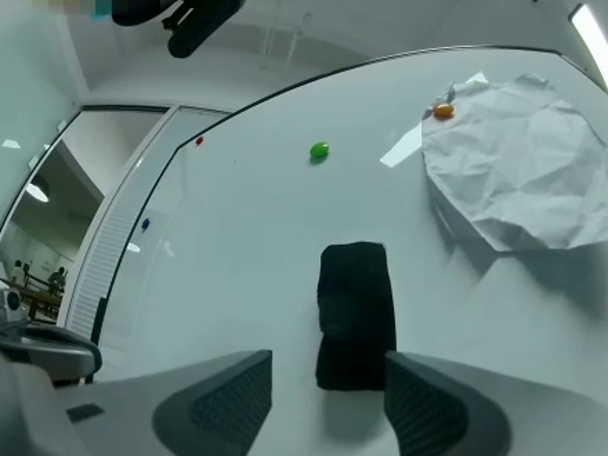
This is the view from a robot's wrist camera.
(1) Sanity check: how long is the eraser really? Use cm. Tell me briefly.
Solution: The overall length of the eraser works out to 10.9 cm.
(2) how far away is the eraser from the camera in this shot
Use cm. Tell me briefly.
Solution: Relative to the camera, the eraser sits at a depth of 13.8 cm.
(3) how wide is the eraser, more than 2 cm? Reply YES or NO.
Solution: YES
